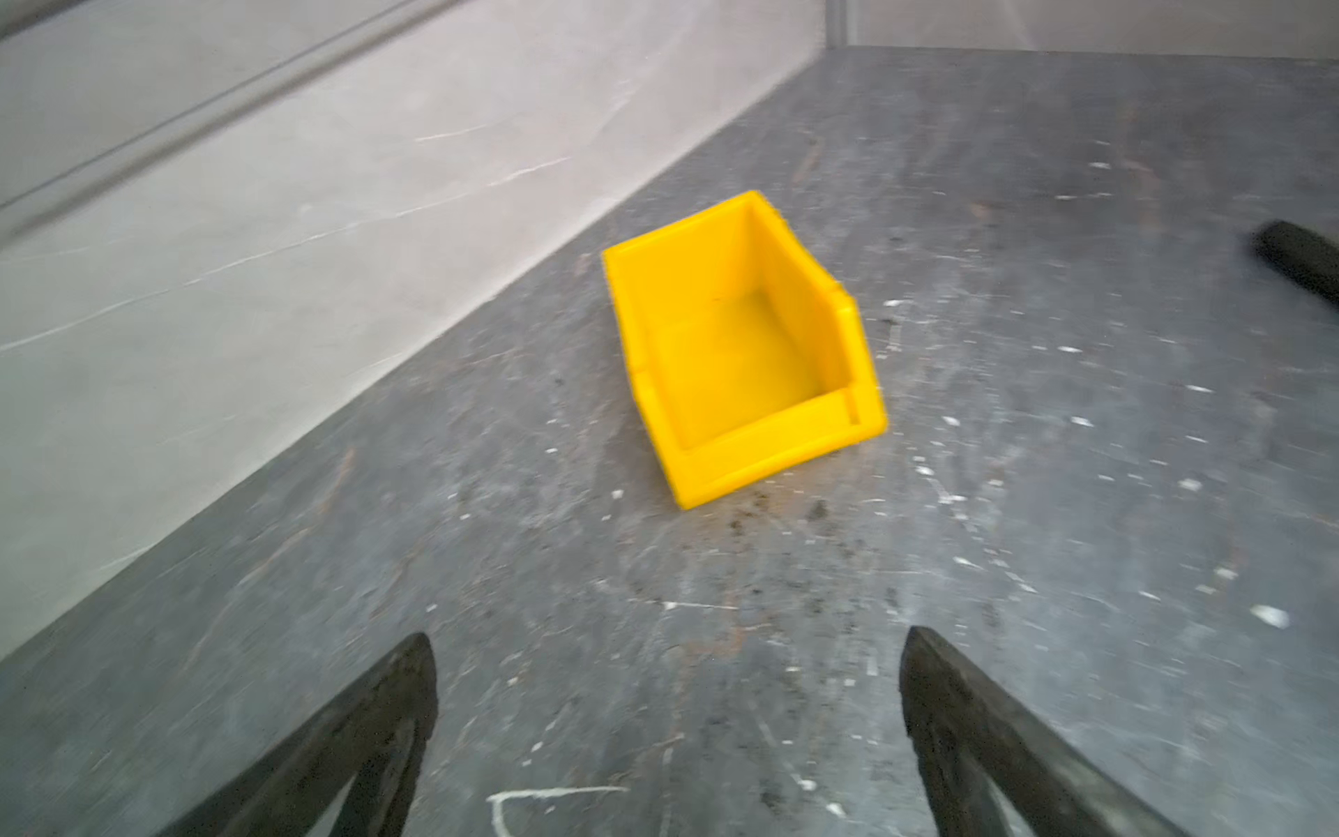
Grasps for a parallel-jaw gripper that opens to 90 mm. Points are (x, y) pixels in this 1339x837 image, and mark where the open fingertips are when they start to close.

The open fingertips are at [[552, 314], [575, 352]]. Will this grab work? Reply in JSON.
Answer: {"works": false, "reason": "misses"}

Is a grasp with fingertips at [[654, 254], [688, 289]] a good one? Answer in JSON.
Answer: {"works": true}

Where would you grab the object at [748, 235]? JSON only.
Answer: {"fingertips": [[629, 439], [689, 397]]}

